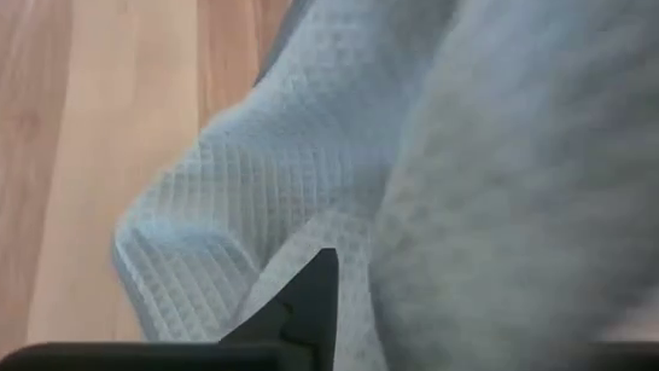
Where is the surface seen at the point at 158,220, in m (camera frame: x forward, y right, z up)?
(0.210, -0.093, -0.019)

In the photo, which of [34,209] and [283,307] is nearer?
[283,307]

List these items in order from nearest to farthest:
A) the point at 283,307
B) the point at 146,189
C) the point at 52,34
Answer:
the point at 283,307 < the point at 146,189 < the point at 52,34

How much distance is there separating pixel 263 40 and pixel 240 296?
0.179 meters

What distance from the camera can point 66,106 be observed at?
241mm

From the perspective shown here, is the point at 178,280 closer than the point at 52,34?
Yes

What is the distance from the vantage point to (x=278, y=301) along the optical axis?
0.232 feet

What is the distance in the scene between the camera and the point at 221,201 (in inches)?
8.51

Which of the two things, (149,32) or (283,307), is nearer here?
(283,307)

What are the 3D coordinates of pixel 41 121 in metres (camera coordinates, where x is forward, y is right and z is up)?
(0.235, -0.178, 0.039)

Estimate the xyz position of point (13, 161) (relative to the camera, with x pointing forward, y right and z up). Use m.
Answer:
(0.223, -0.185, 0.014)

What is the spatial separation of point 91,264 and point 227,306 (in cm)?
7.7

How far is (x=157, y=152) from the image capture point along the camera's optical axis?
0.234 m

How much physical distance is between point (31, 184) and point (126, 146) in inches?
2.15

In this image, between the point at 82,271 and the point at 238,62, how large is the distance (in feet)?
0.528

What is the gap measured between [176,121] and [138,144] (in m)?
0.027

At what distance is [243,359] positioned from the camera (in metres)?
0.034

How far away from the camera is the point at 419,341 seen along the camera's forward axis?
0.239 ft

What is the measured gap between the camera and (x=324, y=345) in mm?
61

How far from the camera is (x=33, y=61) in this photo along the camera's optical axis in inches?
9.99

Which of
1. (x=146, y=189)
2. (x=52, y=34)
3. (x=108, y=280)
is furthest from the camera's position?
(x=52, y=34)

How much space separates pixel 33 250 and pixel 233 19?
0.644ft

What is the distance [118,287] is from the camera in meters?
0.198
